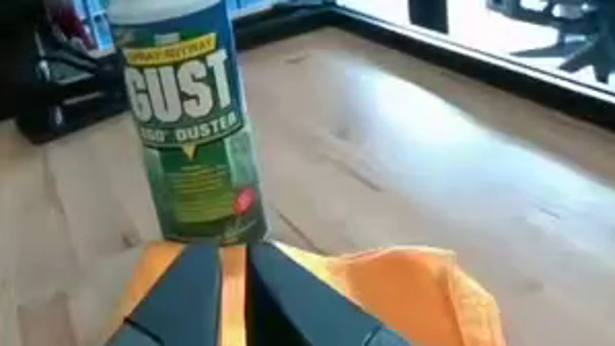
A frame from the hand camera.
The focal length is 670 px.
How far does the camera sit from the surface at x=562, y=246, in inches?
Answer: 14.9 in.
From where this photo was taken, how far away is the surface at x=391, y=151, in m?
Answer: 0.497 m.
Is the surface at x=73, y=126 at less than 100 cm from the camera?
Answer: Yes.
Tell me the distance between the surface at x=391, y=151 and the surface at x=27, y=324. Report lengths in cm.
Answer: 27.8 cm.
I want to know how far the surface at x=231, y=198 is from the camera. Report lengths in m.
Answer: 0.392 m.
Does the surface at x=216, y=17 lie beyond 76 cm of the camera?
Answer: No.
